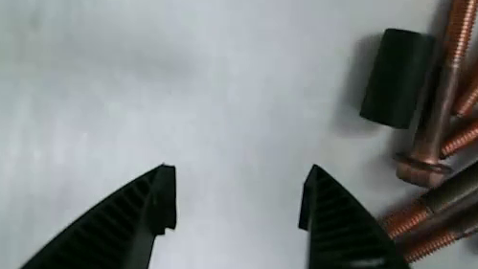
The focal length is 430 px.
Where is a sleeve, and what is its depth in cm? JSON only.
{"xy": [398, 78], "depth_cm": 15.9}
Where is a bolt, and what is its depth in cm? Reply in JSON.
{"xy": [443, 84], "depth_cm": 16.4}
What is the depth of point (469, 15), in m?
0.16
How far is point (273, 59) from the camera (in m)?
0.17
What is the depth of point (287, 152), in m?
0.18
